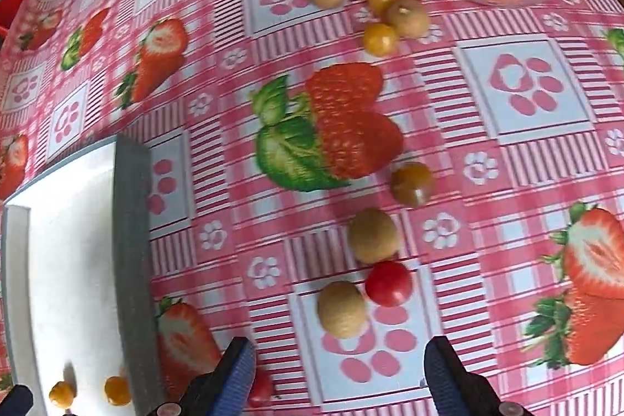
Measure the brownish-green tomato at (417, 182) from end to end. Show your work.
Physical span ≈ 2.1 cm
Edges: (393, 195), (433, 175)
Span in pixels = √((433 - 393)² + (195 - 175)²) = 45 px
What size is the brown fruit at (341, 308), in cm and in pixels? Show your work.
Physical span ≈ 2.7 cm
Edges: (341, 281), (341, 338)
Span in pixels = 338 - 281 = 57 px
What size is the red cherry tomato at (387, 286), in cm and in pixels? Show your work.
Physical span ≈ 2.2 cm
Edges: (379, 304), (400, 262)
Span in pixels = √((400 - 379)² + (304 - 262)²) = 47 px
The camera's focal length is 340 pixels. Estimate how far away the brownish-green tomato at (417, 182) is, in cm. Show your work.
Depth = focal length × physical span / span in pixels = 340 × 2.1 / 45 = 15.9 cm
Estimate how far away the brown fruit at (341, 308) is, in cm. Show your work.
Depth = focal length × physical span / span in pixels = 340 × 2.7 / 57 = 16.1 cm
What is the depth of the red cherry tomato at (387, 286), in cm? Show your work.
Depth = focal length × physical span / span in pixels = 340 × 2.2 / 47 = 15.9 cm
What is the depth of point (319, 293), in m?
0.177
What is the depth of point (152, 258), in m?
0.201
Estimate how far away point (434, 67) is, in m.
0.169
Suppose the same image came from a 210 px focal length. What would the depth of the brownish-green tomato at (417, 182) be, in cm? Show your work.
Depth = focal length × physical span / span in pixels = 210 × 2.1 / 45 = 9.8 cm
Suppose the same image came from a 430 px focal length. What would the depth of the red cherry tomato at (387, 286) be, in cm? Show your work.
Depth = focal length × physical span / span in pixels = 430 × 2.2 / 47 = 20.1 cm
